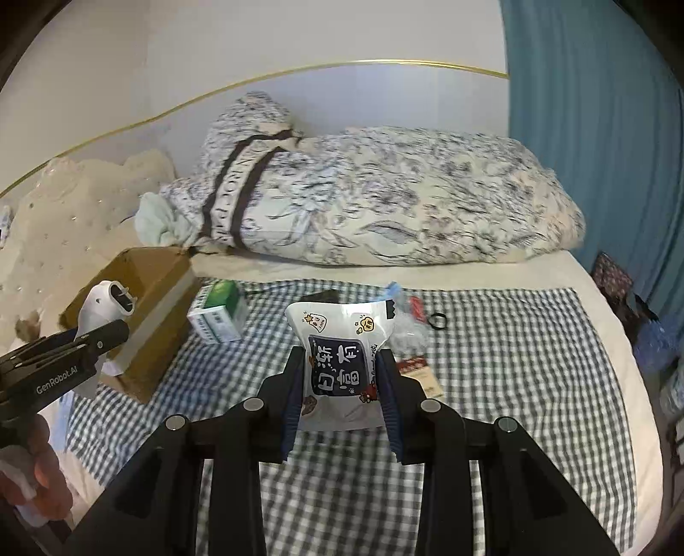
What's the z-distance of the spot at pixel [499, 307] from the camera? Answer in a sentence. In this image, the depth of the spot at pixel [499, 307] is roughly 43.7 cm.
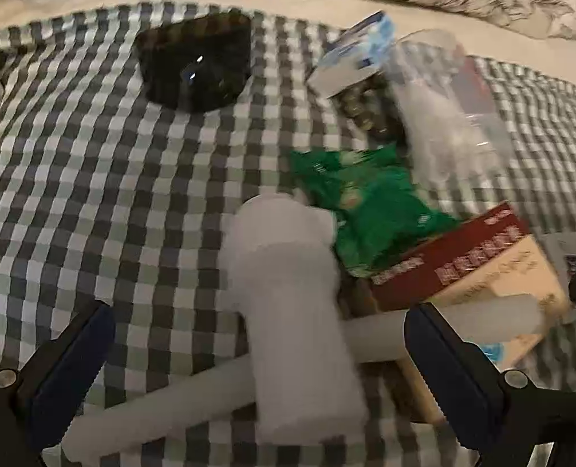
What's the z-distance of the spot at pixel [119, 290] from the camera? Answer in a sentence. In this image, the depth of the spot at pixel [119, 290] is roughly 14.7 cm.
